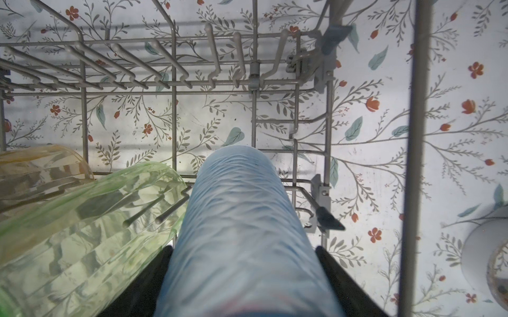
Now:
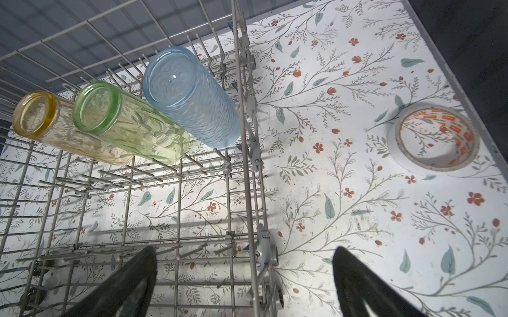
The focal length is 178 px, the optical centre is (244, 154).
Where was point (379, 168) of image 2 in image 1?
[442, 278]
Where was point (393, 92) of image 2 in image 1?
[497, 180]
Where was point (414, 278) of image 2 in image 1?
out of view
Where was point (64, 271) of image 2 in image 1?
out of view
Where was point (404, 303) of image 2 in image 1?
on the gripper
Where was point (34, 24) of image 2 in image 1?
out of view
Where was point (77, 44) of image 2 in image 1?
out of view
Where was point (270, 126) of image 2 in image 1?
hidden
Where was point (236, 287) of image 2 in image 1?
out of view
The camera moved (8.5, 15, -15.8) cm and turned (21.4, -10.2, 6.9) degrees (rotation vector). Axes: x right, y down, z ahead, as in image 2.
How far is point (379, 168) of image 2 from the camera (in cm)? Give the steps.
In image 1: (442, 278)
Lens distortion: small, but non-square pixels can throw off triangulation
Depth: about 26.7 cm
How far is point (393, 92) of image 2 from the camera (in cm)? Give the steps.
In image 1: (497, 180)
Lens distortion: small
Without the rotation = (497, 180) rotated by (-21.4, 10.2, -6.9) degrees = (683, 229)
Shift in x = 683 - 393 = 290 px
Pixels from centre = 683 - 244 = 439 px
Depth = (focal length * move right - pixels from centre * move ahead) / shift = (178 * 8.5 - 439 * (-15.8)) / 290 = (1513 - (-6936.2)) / 290 = 8449.2 / 290 = 29.1 cm
